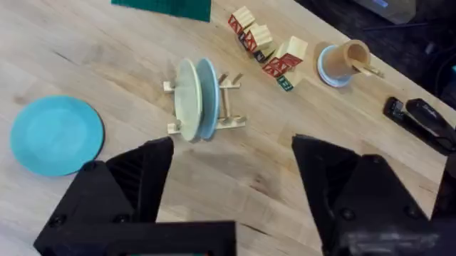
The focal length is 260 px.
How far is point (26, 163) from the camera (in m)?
0.353
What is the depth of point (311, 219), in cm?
46.1
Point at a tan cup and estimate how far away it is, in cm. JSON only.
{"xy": [339, 68], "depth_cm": 45.7}
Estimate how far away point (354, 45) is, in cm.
45.2
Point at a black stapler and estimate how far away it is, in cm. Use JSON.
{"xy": [422, 120], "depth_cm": 50.1}
